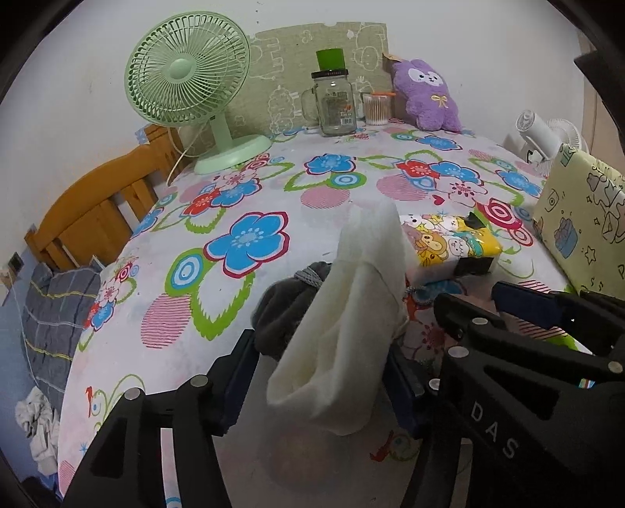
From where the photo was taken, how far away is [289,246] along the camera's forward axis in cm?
20.1

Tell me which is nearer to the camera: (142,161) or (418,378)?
(418,378)

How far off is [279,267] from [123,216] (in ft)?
2.391

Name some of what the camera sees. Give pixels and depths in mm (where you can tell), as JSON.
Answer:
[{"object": "purple plush toy", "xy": [427, 97], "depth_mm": 373}, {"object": "yellow cartoon tissue pack", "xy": [449, 242], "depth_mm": 136}, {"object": "floral tablecloth", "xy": [242, 187], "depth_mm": 310}, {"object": "green fan", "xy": [187, 78]}, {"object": "glass jar", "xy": [336, 101]}]

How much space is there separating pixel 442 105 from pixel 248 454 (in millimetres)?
616

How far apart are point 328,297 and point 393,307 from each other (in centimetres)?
2.5

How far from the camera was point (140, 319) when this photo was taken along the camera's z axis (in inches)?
6.72

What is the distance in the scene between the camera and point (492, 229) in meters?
0.178

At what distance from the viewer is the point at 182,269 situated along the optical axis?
206 mm

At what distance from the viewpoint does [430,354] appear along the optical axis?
11.9cm

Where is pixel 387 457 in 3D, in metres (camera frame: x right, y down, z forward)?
(0.034, 0.087, 0.086)

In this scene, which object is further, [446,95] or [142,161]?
[142,161]

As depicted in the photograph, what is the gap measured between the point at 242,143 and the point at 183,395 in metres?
0.494

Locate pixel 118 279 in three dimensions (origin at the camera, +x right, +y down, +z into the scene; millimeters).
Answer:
(-238, 7, 219)

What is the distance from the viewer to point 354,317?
0.077 m

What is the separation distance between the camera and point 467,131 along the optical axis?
16.09 inches

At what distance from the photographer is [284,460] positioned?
9.2 centimetres
